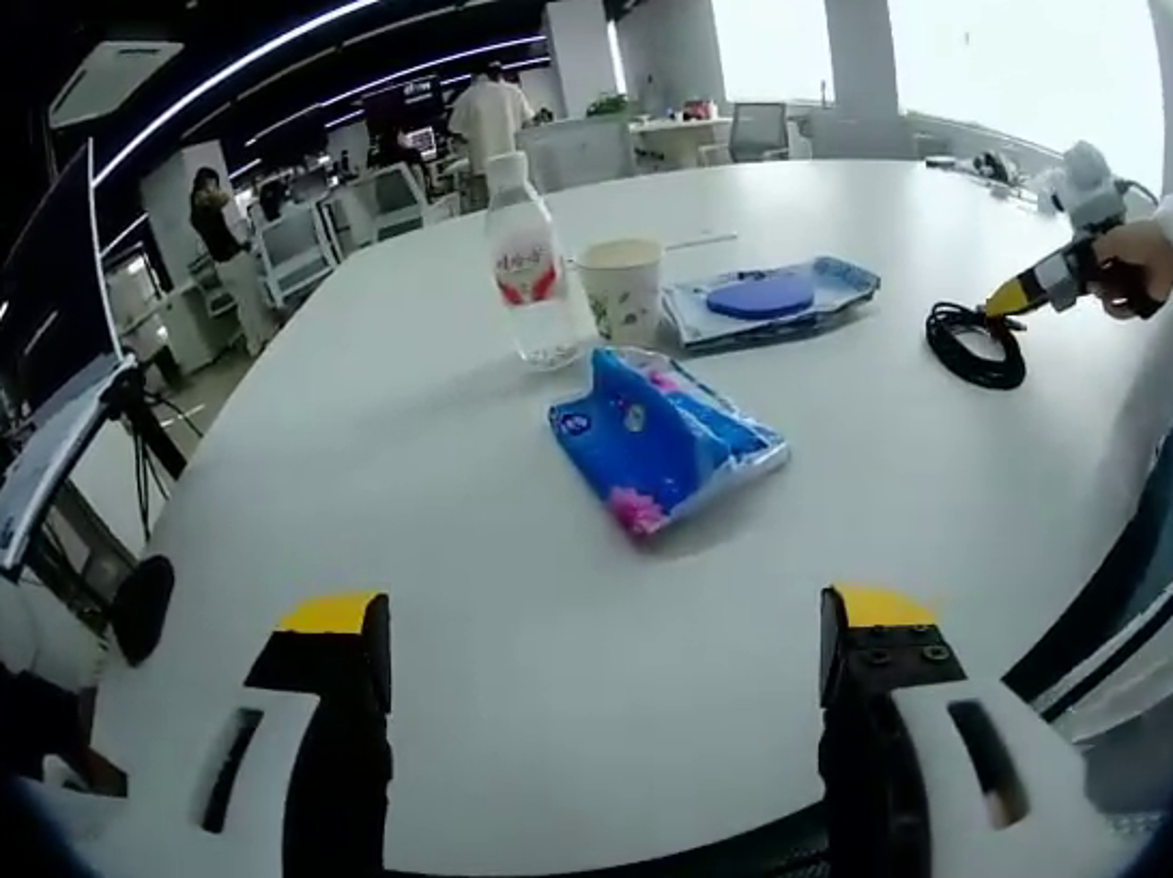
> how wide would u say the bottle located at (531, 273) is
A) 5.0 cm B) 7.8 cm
A
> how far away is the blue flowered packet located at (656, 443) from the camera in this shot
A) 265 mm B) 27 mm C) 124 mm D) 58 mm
A
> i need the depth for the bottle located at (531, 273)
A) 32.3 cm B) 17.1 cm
A
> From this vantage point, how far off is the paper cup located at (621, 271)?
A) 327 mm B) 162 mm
A
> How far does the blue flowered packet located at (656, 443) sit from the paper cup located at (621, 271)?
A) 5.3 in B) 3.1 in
A
